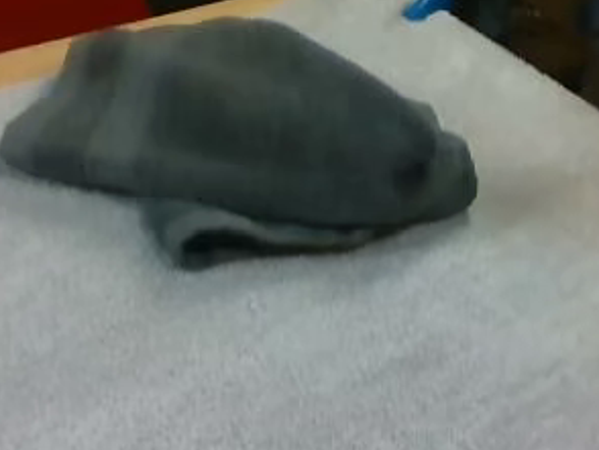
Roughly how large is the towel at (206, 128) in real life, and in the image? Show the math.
Real size ≈ 20.1 cm
Edges: (71, 50), (386, 233)
Size in the image = sqrt((386 - 71)^2 + (233 - 50)^2) = 364 px
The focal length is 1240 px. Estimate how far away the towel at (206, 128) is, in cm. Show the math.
Depth = focal length * real size / size in the image = 1240 * 20.1 / 364 = 68.5 cm
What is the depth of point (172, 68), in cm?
66.1
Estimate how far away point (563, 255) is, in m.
0.697
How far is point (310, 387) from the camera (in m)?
0.597
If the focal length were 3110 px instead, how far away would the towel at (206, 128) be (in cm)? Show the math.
Depth = focal length * real size / size in the image = 3110 * 20.1 / 364 = 171.7 cm
